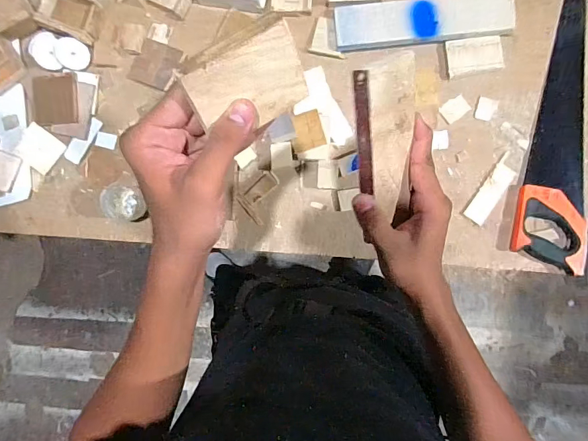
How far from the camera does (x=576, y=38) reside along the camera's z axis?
710 millimetres

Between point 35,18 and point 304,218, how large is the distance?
0.62 m

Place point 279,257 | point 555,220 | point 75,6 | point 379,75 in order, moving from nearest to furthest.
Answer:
point 379,75, point 555,220, point 75,6, point 279,257

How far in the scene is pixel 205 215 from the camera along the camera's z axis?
256mm

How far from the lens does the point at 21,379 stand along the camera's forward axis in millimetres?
1542

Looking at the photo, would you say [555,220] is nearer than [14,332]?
Yes

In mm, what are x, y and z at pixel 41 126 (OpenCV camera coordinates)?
(-482, -177, 769)

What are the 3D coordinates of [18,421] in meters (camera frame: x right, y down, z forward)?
(-1.056, 0.775, 1.497)

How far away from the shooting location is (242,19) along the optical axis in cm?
75.5

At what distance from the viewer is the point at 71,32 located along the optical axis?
0.75m

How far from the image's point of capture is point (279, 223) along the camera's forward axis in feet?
2.42

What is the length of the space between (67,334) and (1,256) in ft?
1.30

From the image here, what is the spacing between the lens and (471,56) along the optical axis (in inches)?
27.80

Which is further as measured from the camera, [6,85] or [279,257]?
[279,257]

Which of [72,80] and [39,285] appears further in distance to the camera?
[39,285]

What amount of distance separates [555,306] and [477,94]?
1.07 metres

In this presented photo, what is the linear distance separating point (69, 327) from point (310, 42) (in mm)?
1448

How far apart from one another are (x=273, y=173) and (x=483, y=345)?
114.9 centimetres

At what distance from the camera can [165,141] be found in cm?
25.6

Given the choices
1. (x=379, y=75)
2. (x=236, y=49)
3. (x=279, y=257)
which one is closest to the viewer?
(x=236, y=49)

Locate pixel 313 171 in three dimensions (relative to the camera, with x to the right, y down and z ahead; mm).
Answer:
(38, -90, 733)

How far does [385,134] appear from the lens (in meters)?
0.31

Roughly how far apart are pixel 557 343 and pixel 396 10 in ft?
4.31
